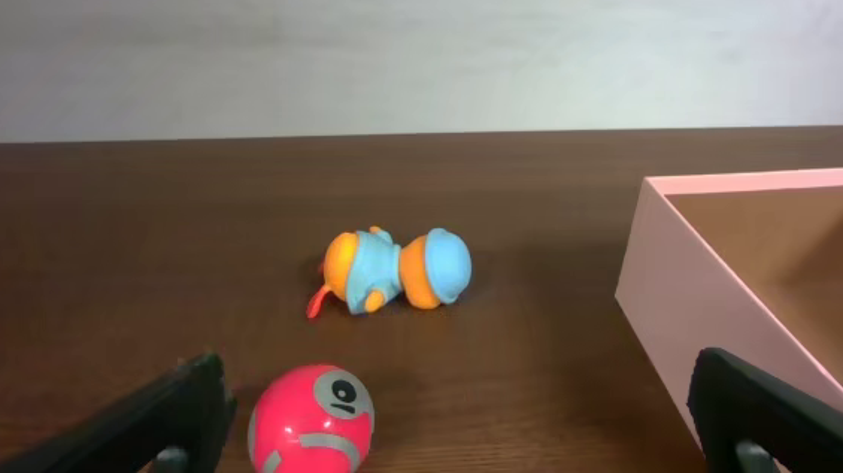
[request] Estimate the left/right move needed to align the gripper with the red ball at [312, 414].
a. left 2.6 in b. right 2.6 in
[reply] a. left 2.6 in
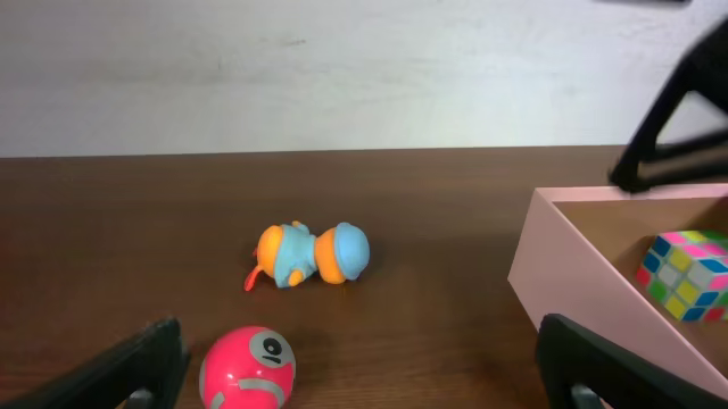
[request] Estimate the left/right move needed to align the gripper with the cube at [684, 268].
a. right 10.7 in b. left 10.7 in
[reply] a. right 10.7 in
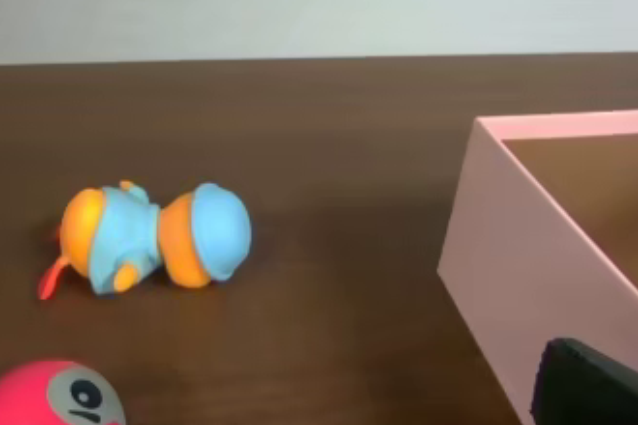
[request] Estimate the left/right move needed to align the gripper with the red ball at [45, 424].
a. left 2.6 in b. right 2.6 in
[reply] a. left 2.6 in
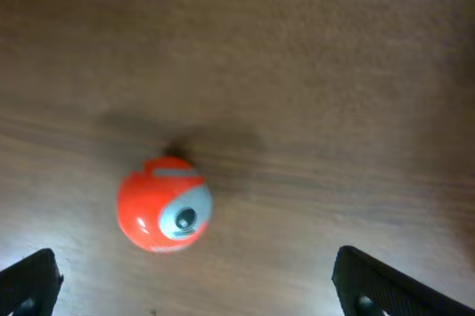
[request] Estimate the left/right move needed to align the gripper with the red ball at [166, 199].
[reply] Left 0.7 in
